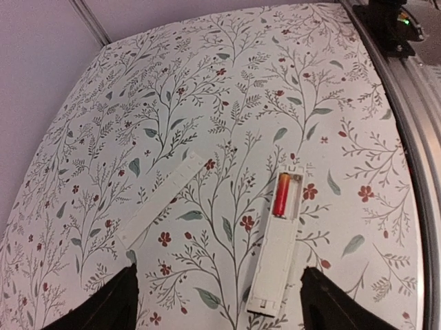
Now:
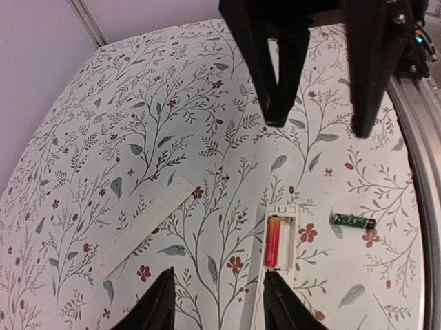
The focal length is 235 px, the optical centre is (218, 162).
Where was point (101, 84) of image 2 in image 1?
[111, 79]
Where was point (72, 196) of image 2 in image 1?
[92, 180]
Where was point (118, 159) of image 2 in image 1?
[134, 143]
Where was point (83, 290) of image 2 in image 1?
[107, 262]
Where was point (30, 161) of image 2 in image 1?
[46, 154]
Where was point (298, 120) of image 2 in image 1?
[295, 98]
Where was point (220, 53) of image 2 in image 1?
[221, 44]
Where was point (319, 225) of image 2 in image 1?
[319, 184]
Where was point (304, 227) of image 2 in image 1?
[306, 187]
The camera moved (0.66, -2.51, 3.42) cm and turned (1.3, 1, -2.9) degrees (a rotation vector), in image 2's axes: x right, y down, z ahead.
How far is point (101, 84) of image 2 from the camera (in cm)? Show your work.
Match in image 1: (111, 79)
Lens distortion: too large to triangulate
Depth by eye: about 45.6 cm
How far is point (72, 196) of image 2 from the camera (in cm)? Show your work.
Match in image 1: (92, 180)
Lens distortion: too large to triangulate
Depth by eye: about 29.9 cm
